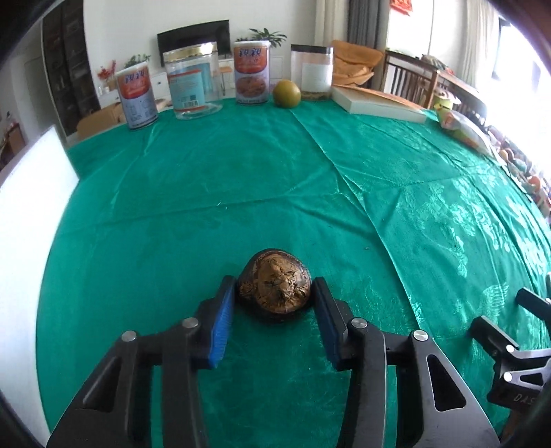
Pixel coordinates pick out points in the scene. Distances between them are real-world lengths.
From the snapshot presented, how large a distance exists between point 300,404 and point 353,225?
0.429 ft

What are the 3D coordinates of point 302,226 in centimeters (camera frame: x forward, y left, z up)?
(15.8, -2.2, 0.1)

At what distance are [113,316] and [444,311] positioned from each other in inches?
9.26

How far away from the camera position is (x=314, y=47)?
27.8 cm

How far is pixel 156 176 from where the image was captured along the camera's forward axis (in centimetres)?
20.1

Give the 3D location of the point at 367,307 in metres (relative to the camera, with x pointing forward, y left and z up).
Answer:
(0.117, -0.060, -0.050)

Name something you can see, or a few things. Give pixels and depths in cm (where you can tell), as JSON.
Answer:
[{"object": "white board", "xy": [31, 179]}, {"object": "yellow-green citrus fruit", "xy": [287, 94], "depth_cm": 29.9}, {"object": "clear jar", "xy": [193, 81]}, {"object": "dark-lidded jar", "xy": [312, 72], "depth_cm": 31.2}]

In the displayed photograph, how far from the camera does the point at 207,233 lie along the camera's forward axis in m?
0.153

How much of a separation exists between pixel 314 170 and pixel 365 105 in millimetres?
235

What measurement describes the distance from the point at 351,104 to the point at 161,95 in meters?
2.585

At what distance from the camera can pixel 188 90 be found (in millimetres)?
261

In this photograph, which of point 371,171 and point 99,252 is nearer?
point 99,252

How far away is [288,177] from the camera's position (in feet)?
0.639

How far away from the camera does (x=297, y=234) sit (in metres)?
0.153

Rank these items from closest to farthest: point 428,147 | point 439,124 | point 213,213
point 213,213
point 428,147
point 439,124

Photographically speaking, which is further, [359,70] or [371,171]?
[359,70]

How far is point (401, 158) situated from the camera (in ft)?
0.754

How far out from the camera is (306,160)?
21.5 centimetres
